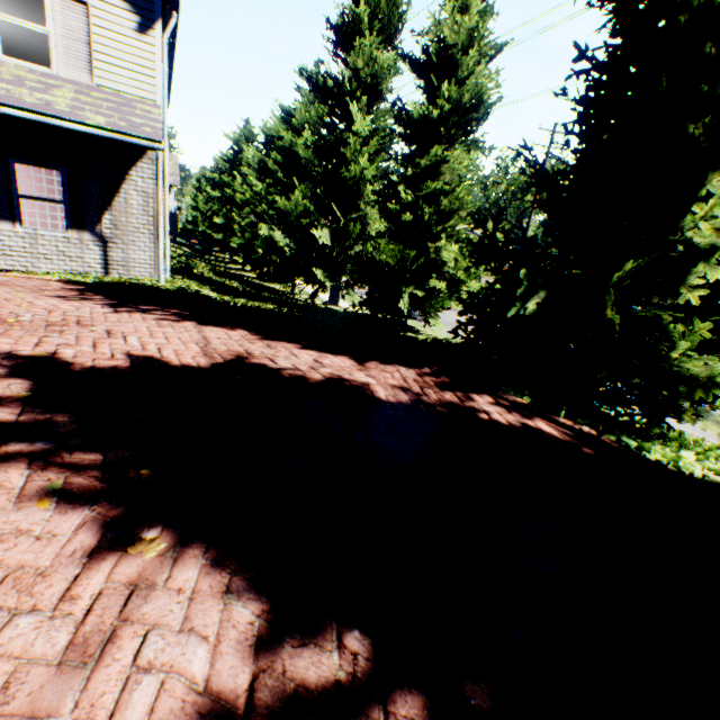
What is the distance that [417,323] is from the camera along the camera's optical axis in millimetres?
18094

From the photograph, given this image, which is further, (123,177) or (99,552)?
(123,177)

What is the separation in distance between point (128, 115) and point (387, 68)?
900 cm

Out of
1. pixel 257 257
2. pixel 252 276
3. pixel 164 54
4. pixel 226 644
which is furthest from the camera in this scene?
pixel 252 276

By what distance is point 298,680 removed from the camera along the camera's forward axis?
155cm

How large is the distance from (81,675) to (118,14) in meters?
12.4

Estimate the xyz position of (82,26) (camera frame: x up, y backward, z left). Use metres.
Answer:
(7.51, -8.10, 6.24)

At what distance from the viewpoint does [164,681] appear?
145 centimetres

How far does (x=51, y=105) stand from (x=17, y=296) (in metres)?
4.59

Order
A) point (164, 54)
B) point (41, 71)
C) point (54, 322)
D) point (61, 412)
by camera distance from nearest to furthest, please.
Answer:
point (61, 412) < point (54, 322) < point (41, 71) < point (164, 54)

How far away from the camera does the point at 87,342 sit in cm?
440

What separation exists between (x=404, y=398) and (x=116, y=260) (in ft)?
31.4

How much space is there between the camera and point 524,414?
15.4 feet

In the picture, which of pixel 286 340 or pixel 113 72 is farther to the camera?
pixel 113 72

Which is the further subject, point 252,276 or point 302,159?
point 252,276

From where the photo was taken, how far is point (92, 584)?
1689 millimetres

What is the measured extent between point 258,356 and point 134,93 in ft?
28.5

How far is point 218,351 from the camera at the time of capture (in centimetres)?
482

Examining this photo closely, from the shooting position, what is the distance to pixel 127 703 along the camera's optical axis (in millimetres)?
1364

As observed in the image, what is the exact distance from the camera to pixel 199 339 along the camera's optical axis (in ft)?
17.1

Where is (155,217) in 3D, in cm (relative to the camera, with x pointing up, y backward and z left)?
(391, -990, 561)

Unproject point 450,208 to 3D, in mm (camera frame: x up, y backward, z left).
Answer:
(4055, -9648, -2427)

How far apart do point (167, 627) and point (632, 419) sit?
6.43m
